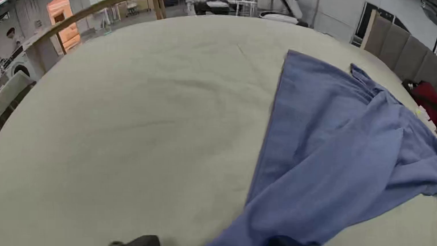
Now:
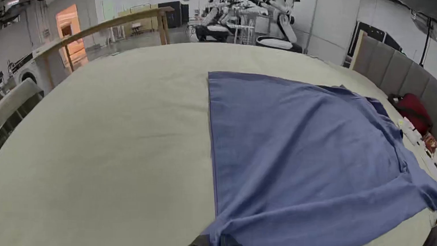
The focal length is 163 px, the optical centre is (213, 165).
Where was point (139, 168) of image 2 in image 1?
[120, 176]
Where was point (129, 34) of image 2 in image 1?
[125, 15]
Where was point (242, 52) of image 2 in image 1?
[249, 24]
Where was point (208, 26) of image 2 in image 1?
[208, 2]
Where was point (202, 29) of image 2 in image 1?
[201, 5]
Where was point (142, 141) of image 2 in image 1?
[125, 135]
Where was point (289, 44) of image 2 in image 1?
[295, 20]
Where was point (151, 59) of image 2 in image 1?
[144, 34]
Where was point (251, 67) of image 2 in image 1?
[262, 38]
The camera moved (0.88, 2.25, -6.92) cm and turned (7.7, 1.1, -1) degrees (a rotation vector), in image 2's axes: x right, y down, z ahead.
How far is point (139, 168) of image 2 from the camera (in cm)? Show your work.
Match in image 1: (120, 176)
Lens distortion: too large to triangulate
Depth ~ 19.9 cm
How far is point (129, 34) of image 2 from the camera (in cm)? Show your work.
Match in image 1: (125, 15)
Lens distortion: too large to triangulate
Depth ~ 458.0 cm
